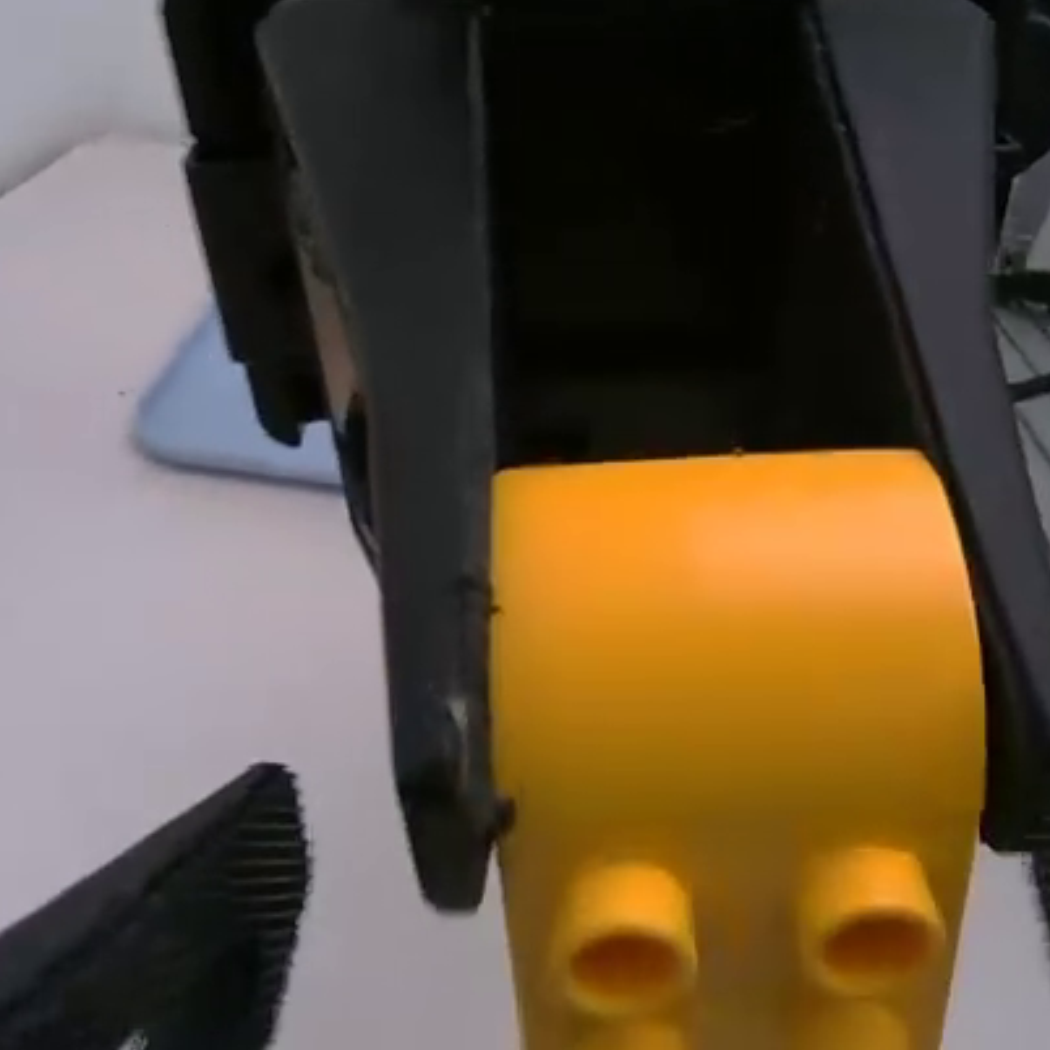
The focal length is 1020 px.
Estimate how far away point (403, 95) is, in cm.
9.1
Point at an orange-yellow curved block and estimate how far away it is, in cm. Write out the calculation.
Position in the image: (735, 643)
Opposite edges: (494, 756), (983, 756)
Apparent span = 983 − 494 = 489 px
Physical span ≈ 3.1 cm
Depth = focal length × physical span ÷ apparent span = 1020 × 3.1 ÷ 489 = 6.5 cm
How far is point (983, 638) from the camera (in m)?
0.067
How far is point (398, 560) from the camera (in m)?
0.066
